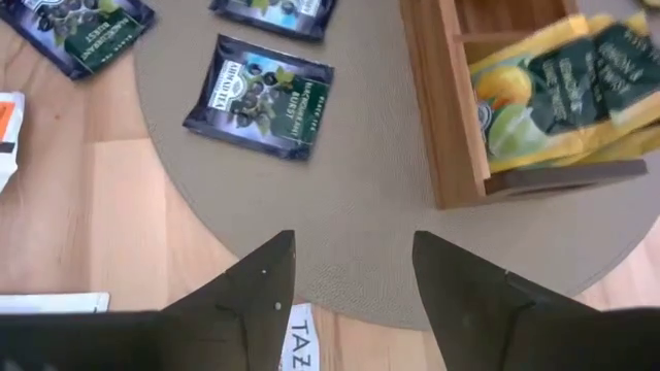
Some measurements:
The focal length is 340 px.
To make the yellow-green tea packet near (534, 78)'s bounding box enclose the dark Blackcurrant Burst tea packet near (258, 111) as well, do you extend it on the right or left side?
left
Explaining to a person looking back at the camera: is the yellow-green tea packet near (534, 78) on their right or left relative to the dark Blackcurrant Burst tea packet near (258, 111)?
left
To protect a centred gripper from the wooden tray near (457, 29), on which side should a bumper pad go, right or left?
right
